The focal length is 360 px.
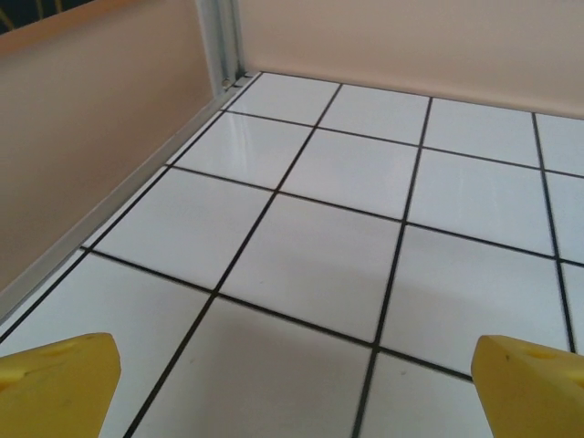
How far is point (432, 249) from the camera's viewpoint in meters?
0.243

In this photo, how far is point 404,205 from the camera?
10.76 inches

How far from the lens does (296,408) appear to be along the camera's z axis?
0.576 ft

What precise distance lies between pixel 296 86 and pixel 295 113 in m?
0.061

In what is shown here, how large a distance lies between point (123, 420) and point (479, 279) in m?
0.215

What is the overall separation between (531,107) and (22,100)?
45.7cm

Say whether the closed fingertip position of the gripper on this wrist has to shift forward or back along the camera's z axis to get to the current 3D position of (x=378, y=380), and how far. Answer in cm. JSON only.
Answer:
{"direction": "forward", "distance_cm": 9.0}

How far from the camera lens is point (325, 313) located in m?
0.211

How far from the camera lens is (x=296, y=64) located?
458 millimetres

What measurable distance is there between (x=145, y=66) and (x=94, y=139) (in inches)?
3.73

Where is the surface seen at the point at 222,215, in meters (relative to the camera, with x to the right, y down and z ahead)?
(-0.051, -0.004, 0.271)

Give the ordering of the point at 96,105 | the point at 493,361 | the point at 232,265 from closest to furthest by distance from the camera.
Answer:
the point at 493,361
the point at 232,265
the point at 96,105

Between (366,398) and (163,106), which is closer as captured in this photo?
(366,398)

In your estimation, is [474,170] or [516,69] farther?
[516,69]

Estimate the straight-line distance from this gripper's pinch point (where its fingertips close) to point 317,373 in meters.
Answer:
0.105

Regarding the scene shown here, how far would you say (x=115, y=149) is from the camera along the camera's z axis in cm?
32.4

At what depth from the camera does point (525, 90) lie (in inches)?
14.96

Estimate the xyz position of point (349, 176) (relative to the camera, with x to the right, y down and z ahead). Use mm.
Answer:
(49, -37, 299)

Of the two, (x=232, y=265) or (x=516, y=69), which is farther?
(x=516, y=69)

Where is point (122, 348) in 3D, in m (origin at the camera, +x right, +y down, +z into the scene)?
(-0.093, 0.071, 0.199)

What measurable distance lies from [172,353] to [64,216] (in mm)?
163

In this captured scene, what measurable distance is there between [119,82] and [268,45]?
8.22 inches

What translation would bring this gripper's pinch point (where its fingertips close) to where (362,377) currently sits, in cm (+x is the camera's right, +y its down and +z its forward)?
(3.6, 4.6, 9.2)

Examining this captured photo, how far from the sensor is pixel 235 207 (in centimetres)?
27.6

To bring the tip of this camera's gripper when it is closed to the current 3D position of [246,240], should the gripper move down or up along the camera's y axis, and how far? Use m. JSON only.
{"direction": "up", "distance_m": 0.021}

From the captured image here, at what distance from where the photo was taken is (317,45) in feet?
1.421

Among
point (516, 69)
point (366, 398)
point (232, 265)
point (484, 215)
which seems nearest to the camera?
point (366, 398)
